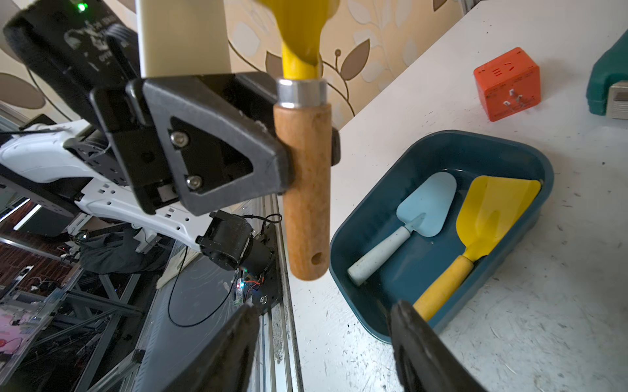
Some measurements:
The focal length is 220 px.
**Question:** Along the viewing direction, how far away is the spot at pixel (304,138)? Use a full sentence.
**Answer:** Relative to the camera, the spot at pixel (304,138) sits at a depth of 8 cm.

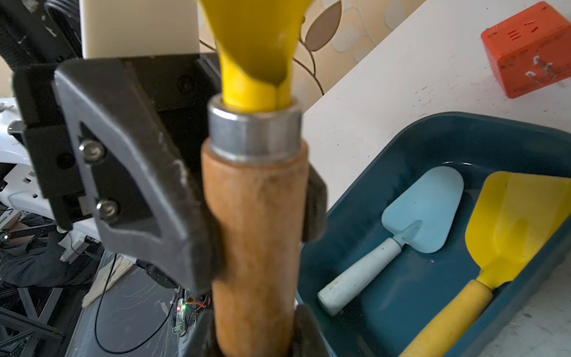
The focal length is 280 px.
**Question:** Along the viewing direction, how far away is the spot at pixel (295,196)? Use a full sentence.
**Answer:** Relative to the camera, the spot at pixel (295,196) sits at a depth of 6 cm.

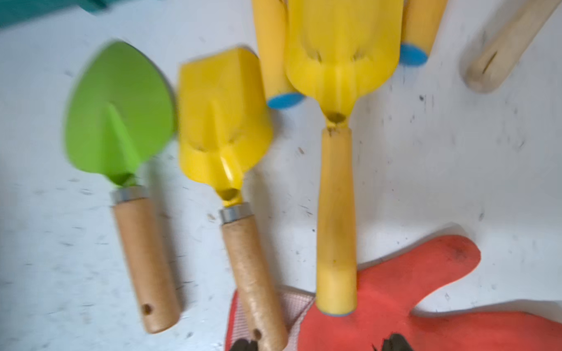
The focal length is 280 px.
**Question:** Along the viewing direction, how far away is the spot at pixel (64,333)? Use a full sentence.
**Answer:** Relative to the camera, the spot at pixel (64,333) sits at a depth of 21 cm.

